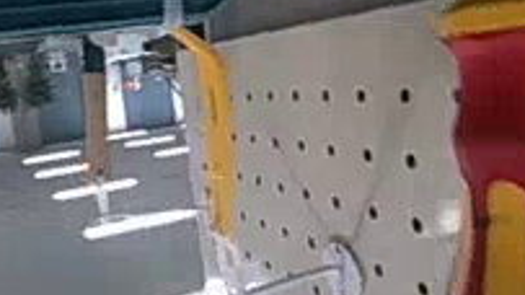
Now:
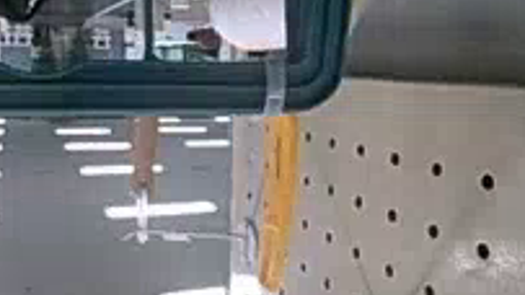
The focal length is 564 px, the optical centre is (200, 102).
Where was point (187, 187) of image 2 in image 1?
[160, 196]
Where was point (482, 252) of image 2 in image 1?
[410, 162]
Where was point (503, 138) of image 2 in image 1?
[411, 51]
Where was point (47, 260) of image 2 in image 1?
[32, 290]
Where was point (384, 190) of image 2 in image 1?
[320, 128]
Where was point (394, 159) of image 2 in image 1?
[325, 96]
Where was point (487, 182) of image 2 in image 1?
[405, 96]
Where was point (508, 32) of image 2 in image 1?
out of view
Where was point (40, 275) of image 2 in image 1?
out of view
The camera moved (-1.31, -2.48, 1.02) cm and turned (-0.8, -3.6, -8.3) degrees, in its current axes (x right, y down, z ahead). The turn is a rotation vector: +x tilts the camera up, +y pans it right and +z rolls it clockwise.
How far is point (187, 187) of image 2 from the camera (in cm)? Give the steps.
Match in image 1: (160, 196)
Lens distortion: small
Corrected for the turn = (160, 196) rotated by (0.8, 3.6, 8.3) degrees = (183, 184)
Parallax in x = 183 − 187 = -4 px, too small to triangulate
Depth by eye ≈ 446.3 cm
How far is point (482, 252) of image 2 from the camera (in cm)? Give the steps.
Match in image 1: (410, 162)
Lens distortion: small
Corrected for the turn = (410, 162) rotated by (0.8, 3.6, 8.3) degrees = (440, 188)
Parallax in y = 188 − 252 = -64 px
Pixels from centre = 188 − 102 = 86 px
Depth = (focal length × move down − pixels from centre × move ahead) ÷ parallax = (564 × (-2.48) − 86 × 1.02) ÷ (-64) = (-1398.72 − 87.72) ÷ (-64) = -1486.44 ÷ (-64) = 23.2 cm
